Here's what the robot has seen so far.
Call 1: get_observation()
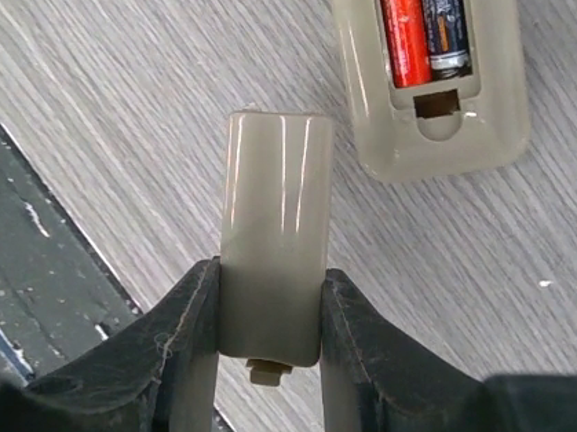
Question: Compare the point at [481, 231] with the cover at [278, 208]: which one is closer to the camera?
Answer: The cover at [278, 208].

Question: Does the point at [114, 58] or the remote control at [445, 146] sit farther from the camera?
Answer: The point at [114, 58].

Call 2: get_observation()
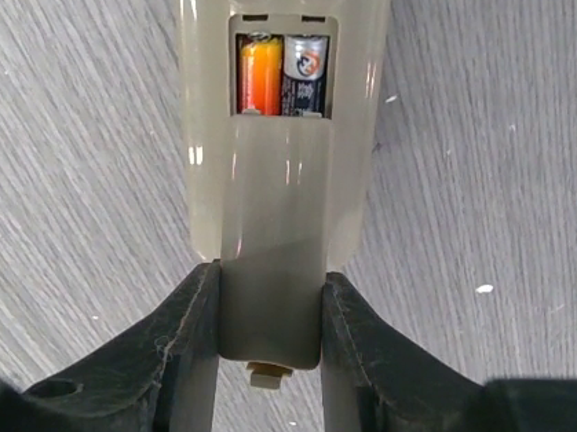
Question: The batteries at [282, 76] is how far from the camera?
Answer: 134 mm.

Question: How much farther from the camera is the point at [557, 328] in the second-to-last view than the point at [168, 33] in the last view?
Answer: 44 mm.

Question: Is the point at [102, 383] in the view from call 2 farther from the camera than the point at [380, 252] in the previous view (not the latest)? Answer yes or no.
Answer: No.

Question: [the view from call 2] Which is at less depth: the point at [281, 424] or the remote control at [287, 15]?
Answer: The remote control at [287, 15].

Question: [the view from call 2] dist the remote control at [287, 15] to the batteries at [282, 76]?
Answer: 13 mm.

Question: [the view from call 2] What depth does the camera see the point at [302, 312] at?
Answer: 132 mm.

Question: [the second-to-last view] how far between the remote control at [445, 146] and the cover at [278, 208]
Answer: 61 mm.

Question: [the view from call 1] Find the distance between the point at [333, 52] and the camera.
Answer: 185 mm.

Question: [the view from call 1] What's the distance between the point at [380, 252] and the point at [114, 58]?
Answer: 111 mm.

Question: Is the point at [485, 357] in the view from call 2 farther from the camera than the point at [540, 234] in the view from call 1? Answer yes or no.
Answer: Yes.

